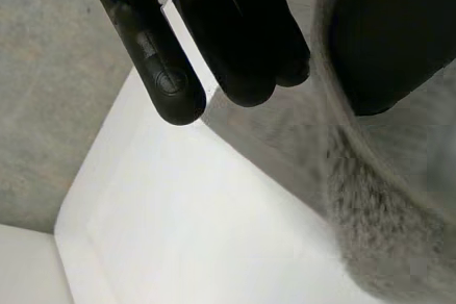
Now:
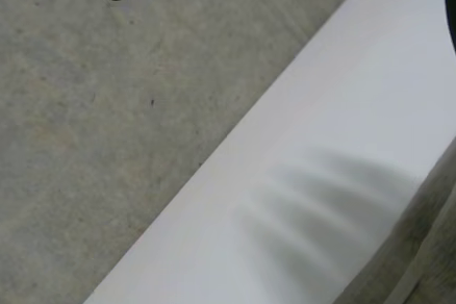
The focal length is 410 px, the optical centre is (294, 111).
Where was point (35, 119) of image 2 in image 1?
[4, 39]
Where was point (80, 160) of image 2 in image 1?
[48, 64]
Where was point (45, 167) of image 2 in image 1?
[23, 73]
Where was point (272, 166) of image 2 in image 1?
[186, 35]
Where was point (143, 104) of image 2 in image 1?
[82, 13]
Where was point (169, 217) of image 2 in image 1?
[126, 90]
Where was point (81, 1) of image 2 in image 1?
out of view
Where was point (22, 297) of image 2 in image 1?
[39, 164]
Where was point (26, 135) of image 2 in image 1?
[1, 52]
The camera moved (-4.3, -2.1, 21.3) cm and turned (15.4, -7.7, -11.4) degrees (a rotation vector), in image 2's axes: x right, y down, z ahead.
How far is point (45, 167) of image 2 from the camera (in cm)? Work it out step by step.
In image 1: (23, 73)
Lens distortion: small
Without the rotation = (23, 73) rotated by (-15.4, 7.7, 11.4) degrees = (98, 138)
Parallax in x = 98 - 45 = 53 px
Pixels from centre = 98 - 294 = -196 px
Depth = (focal length * move right - pixels from centre * move ahead) / parallax = (410 * (-4.3) - (-196) * 21.3) / 53 = (-1763 - (-4174.8)) / 53 = 2411.8 / 53 = 45.5 cm
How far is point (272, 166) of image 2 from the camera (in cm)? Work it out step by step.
In image 1: (186, 35)
Lens distortion: small
Without the rotation = (186, 35) rotated by (-15.4, 7.7, 11.4) degrees = (250, 132)
Parallax in y = 132 - 166 = -34 px
Pixels from centre = 132 - 111 = 21 px
Depth = (focal length * move down - pixels from centre * move ahead) / parallax = (410 * (-2.1) - 21 * 21.3) / (-34) = (-861 - 447.3) / (-34) = -1308.3 / (-34) = 38.5 cm
